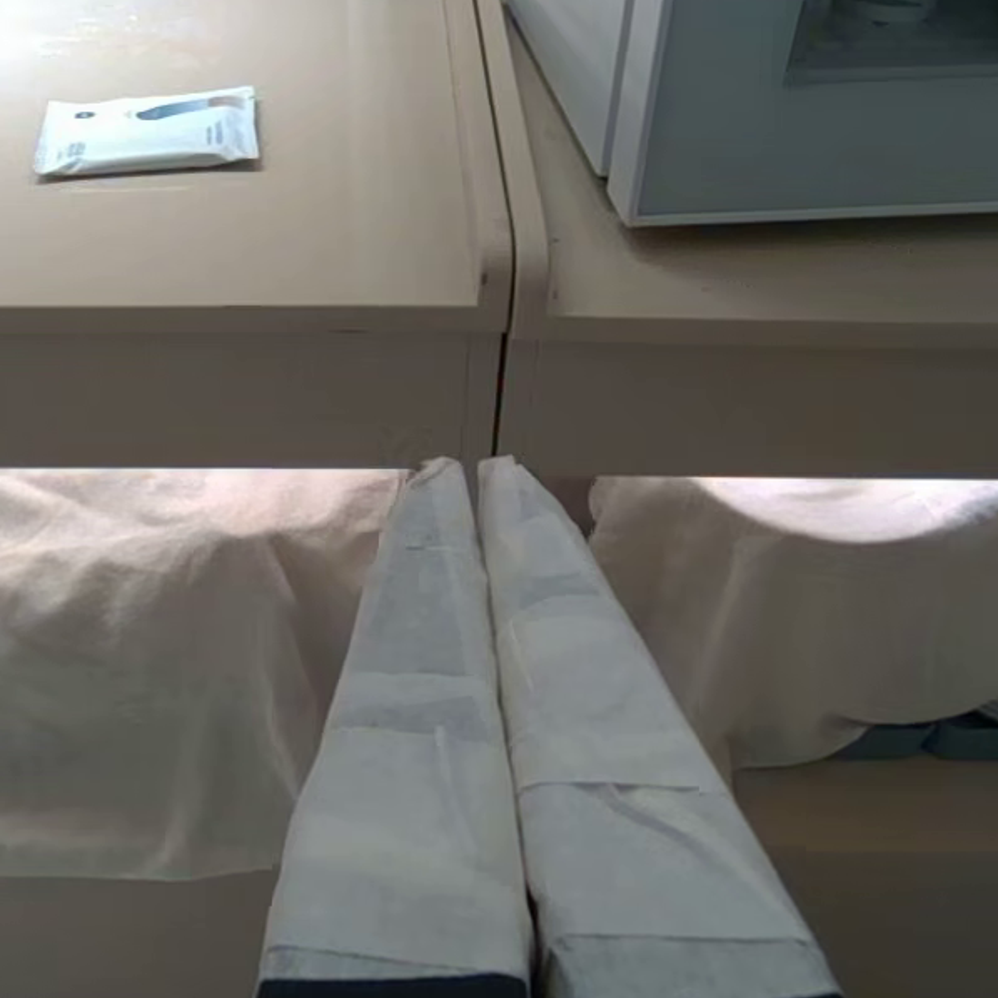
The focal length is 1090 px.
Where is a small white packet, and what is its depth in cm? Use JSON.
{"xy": [147, 131], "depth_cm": 61.9}
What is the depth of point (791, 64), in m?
0.480
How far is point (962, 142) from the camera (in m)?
0.509
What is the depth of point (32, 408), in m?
0.538
